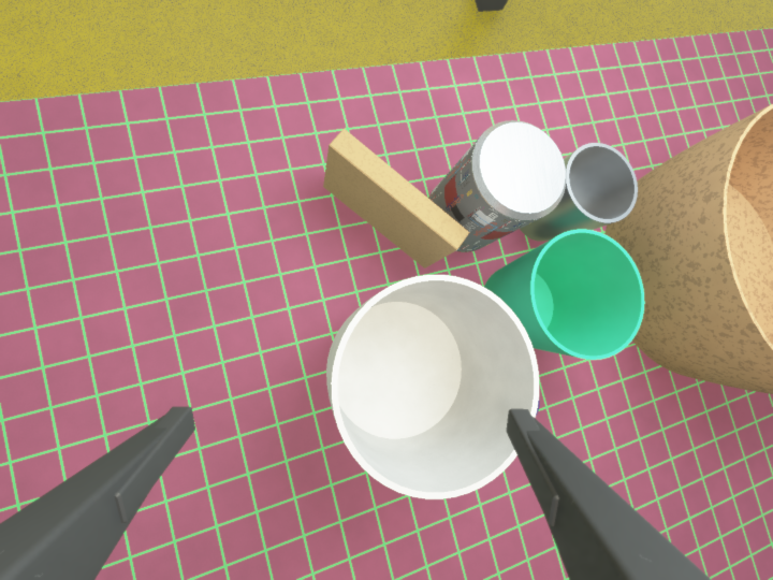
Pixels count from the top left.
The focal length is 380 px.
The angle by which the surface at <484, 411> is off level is 88 deg.
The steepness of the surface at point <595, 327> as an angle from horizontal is 85 deg.
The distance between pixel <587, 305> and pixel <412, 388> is 17.2 cm.
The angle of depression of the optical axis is 76 deg.
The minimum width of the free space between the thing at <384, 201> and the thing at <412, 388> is 2.9 cm.
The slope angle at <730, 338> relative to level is 89 deg.
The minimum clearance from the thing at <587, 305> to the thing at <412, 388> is 2.1 cm.
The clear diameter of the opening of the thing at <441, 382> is 12.7 cm.
